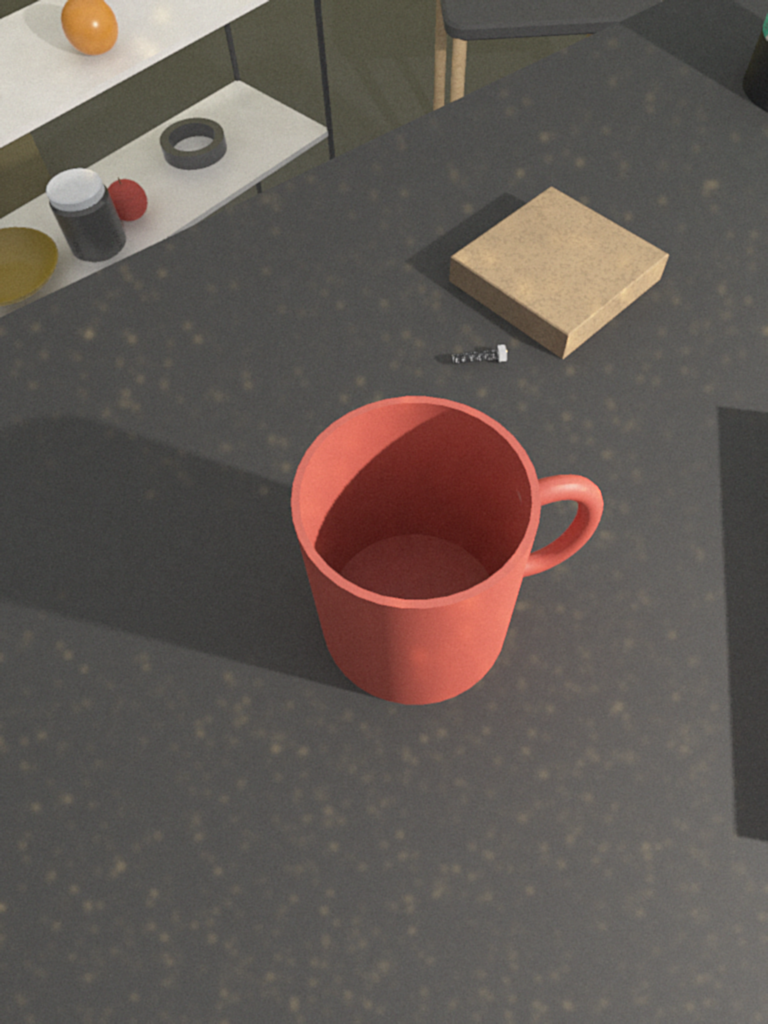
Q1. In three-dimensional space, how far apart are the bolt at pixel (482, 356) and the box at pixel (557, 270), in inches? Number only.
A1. 2.9

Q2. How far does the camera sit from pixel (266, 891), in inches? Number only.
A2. 12.0

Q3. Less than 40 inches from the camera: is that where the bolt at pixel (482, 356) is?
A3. yep

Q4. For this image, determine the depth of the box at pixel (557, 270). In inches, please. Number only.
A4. 17.9

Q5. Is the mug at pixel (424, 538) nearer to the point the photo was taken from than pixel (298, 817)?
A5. nope

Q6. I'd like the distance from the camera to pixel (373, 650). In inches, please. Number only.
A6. 11.5

